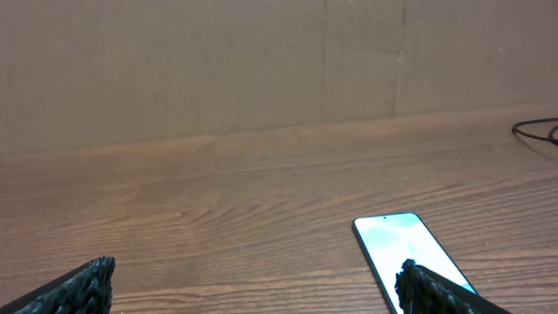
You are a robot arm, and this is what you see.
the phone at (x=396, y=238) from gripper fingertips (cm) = 27.8
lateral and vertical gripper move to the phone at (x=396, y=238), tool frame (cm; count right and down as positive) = [14.8, 13.9]
